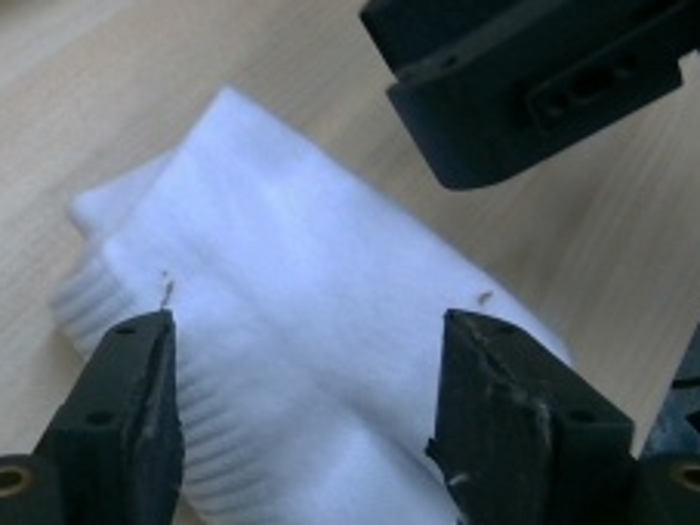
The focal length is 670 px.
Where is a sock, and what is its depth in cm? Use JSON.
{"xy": [297, 294], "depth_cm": 12.1}
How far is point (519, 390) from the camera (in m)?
0.074
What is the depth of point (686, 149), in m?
0.246
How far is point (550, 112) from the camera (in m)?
0.109
